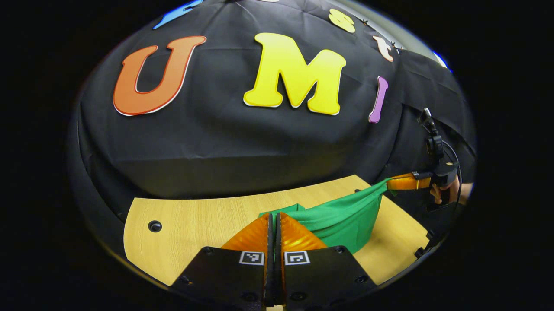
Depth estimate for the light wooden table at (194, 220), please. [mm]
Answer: 349
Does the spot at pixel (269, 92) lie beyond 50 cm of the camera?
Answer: Nope
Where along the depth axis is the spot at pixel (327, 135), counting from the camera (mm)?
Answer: 451
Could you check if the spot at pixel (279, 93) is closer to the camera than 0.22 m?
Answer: Nope
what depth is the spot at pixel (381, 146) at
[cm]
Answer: 67.8
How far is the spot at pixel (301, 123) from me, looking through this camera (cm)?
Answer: 39.1
